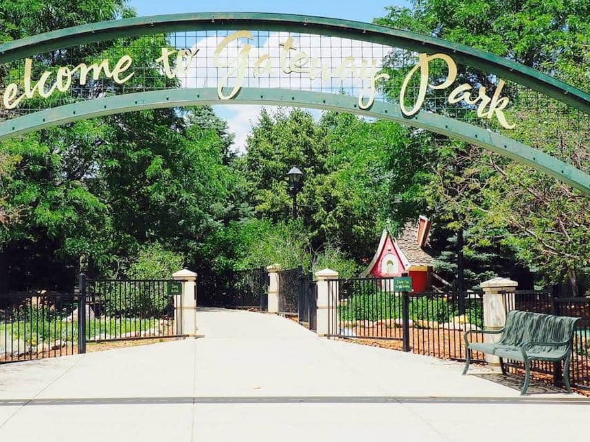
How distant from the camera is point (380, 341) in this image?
1768cm

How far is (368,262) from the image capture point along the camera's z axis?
1939 inches

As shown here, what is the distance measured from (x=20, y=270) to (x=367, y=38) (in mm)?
27300

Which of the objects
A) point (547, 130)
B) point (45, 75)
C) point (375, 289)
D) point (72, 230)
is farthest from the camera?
point (72, 230)

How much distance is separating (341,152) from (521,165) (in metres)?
27.4

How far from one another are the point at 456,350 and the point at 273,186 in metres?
34.3

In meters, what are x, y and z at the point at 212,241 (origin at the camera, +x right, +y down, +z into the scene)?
(-4.79, 1.17, 42.95)

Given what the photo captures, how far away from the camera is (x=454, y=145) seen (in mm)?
25119

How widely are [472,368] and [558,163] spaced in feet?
16.7

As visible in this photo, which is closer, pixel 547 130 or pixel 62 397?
pixel 62 397

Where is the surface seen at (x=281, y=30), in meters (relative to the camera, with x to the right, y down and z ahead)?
(-0.19, -2.51, 9.87)

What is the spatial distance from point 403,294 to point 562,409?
669 cm

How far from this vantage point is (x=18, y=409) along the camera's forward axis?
8.98 m

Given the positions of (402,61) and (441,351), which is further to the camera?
(402,61)

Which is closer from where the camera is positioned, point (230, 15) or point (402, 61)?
point (230, 15)

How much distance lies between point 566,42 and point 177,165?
51.9 feet

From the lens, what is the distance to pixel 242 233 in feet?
135

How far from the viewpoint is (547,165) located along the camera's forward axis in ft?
31.8

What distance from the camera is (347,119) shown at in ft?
155

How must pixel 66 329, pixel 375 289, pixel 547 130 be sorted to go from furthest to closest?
pixel 375 289 → pixel 66 329 → pixel 547 130

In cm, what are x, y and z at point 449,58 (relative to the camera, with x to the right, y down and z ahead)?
(201, -212, 994)

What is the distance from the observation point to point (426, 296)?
16.0 m

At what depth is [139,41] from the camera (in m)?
27.8
